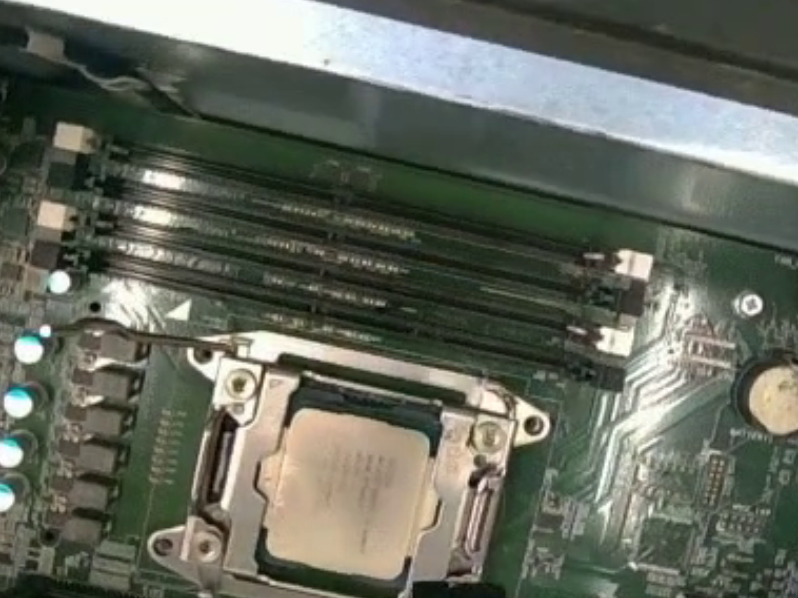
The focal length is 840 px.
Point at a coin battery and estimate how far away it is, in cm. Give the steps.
Location: (773, 392)
Edges: (762, 431), (793, 358)
Size in the image = sqrt((793 - 762)^2 + (431 - 358)^2) = 79 px
Physical size ≈ 2.3 cm
Distance = focal length * physical size / size in the image = 840 * 2.3 / 79 = 24.5 cm
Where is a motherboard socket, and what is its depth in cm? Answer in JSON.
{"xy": [217, 466], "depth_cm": 23.2}
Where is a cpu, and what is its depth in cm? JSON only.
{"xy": [346, 487], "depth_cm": 23.0}
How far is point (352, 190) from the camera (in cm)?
23.2
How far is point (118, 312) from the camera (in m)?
0.233
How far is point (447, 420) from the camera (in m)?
0.231
